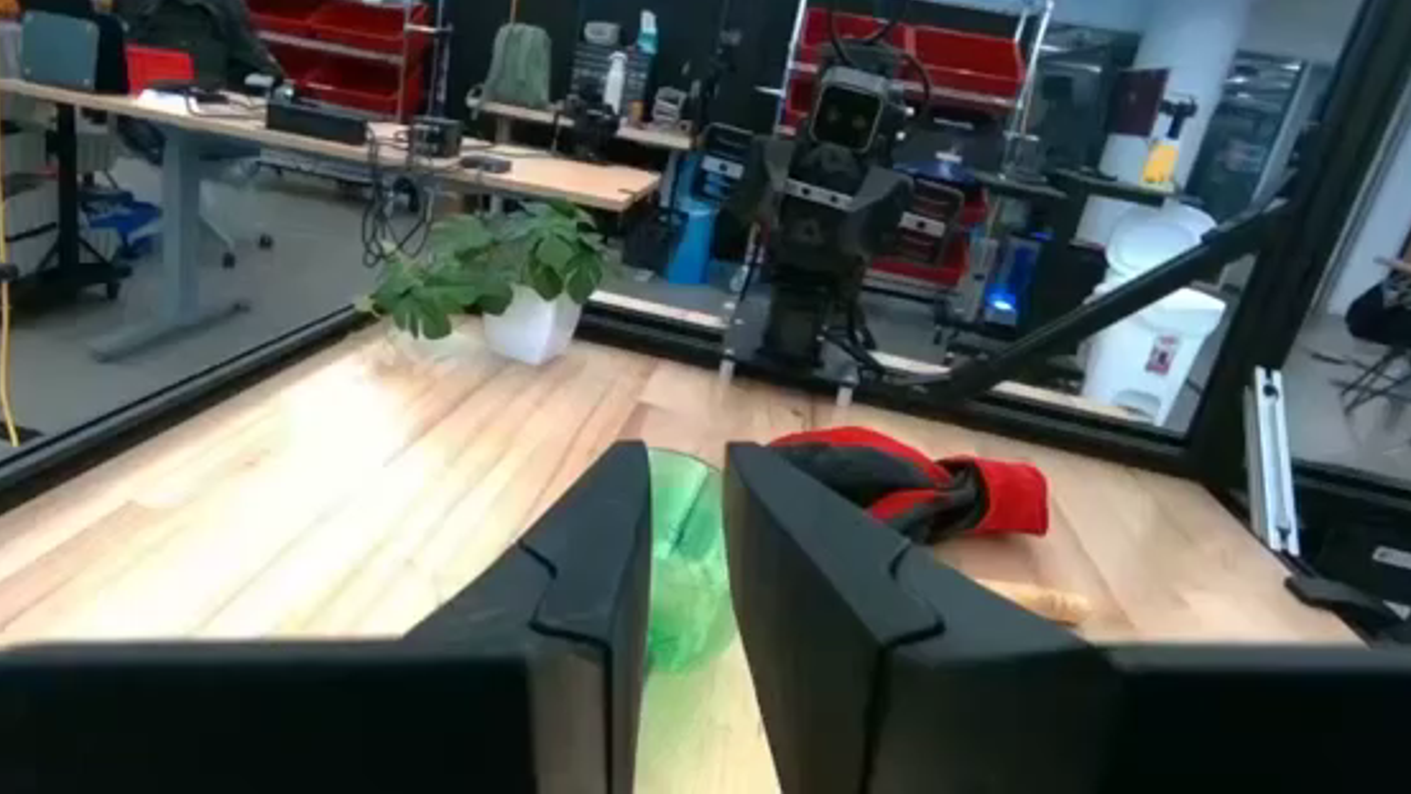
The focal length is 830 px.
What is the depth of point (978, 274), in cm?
399.0
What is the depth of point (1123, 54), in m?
3.909
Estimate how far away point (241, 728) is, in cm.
3.6
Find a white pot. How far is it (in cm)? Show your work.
Location: (531, 330)
Endpoints: (497, 315), (573, 336)
Span in the image = sqrt((573 - 497)**2 + (336 - 315)**2) = 79 px
Physical span ~ 6.9 cm
Distance = focal length * physical span / span in the image = 830 * 6.9 / 79 = 72.5 cm
